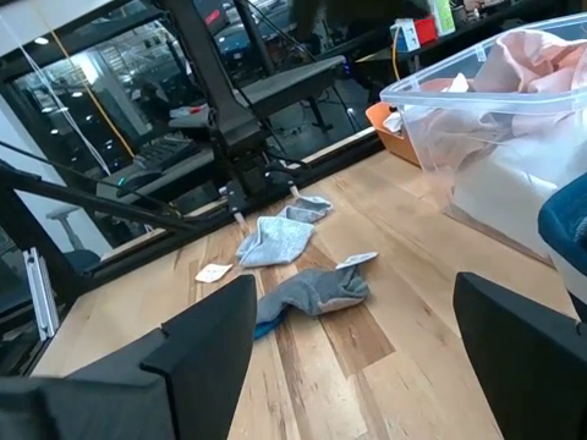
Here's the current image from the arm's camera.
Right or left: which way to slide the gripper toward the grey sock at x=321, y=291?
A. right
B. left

B

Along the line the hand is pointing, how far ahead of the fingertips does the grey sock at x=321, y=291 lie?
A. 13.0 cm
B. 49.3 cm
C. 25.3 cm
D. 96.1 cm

C

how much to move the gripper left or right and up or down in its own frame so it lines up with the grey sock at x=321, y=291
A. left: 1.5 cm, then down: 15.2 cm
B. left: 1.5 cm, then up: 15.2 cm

A

